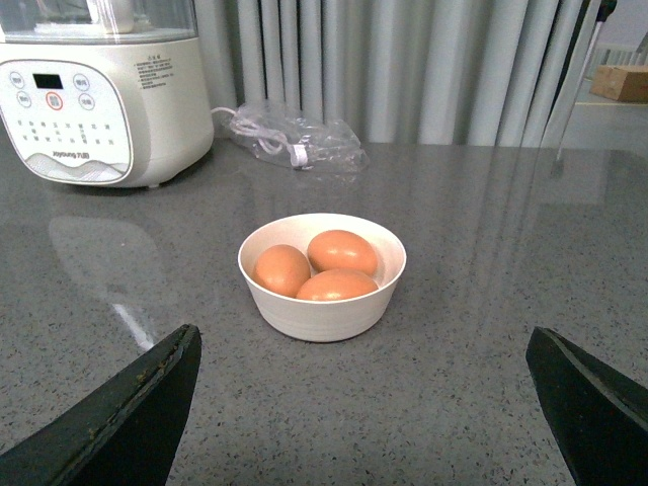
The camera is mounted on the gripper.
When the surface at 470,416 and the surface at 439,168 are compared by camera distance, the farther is the surface at 439,168.
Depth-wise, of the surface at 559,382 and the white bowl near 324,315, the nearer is the surface at 559,382.
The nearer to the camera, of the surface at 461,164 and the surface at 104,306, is the surface at 104,306.
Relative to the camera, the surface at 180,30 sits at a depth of 49.8 cm.
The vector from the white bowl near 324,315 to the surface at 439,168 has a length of 40.5 cm.
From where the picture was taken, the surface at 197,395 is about 23.8 cm away.
